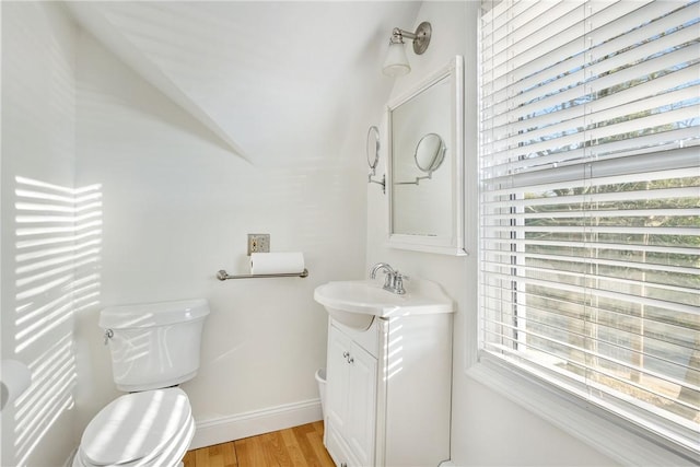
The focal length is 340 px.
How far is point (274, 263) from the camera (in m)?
1.867
